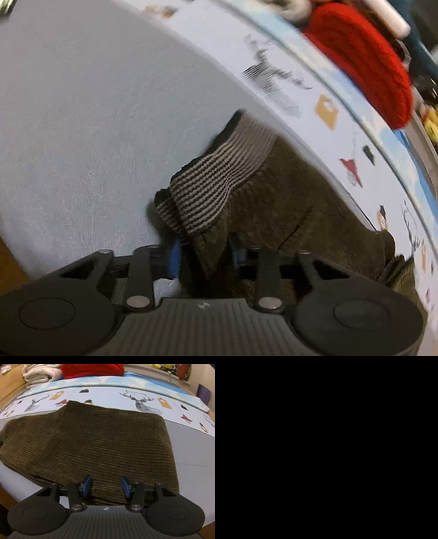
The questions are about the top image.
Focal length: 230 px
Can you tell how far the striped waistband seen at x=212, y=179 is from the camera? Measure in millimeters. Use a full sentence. In this image, the depth of the striped waistband seen at x=212, y=179 is roughly 158 millimeters.
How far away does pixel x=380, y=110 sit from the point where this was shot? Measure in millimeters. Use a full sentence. Along the camera's viewing axis, pixel x=380, y=110 is 694 millimeters out.
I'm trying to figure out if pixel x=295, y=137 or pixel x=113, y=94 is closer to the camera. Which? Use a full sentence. Out of pixel x=295, y=137 and pixel x=113, y=94, closest to the camera is pixel x=113, y=94.
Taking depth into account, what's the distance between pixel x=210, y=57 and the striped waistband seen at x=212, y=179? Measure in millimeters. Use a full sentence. The straight-line distance between pixel x=210, y=57 and the striped waistband seen at x=212, y=179 is 263 millimeters.
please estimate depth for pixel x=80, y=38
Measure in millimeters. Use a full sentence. From the lens, pixel x=80, y=38 is about 228 millimeters away.
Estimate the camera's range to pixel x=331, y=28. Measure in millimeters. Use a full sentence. From the lens, pixel x=331, y=28 is about 596 millimeters away.
